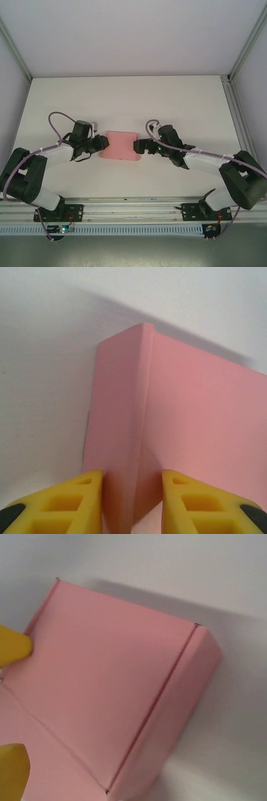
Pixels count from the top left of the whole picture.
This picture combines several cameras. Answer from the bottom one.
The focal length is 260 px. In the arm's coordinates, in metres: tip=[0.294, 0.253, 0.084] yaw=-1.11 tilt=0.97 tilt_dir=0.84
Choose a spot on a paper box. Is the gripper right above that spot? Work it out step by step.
Paper box: at (109, 677)
Spot straight below the gripper: (215, 759)
Error right in the image ≈ -0.046 m
Error up in the image ≈ 0.045 m
Image right, in the arm's axes = (cos(yaw), sin(yaw)) = (cos(-1.11), sin(-1.11)) = (0.445, -0.896)
Image up, in the arm's axes = (-sin(yaw), cos(yaw)) = (0.896, 0.445)
Move = error right × image right + error up × image up = -0.046 × (0.445, -0.896) + 0.045 × (0.896, 0.445) = (0.020, 0.061) m
Target = tip + move = (0.294, 0.253) + (0.020, 0.061) = (0.314, 0.314) m
Length of the move = √(0.020² + 0.061²) = 0.064 m
Lined up (within 0.02 m)? 0.064 ≥ 0.02, so no
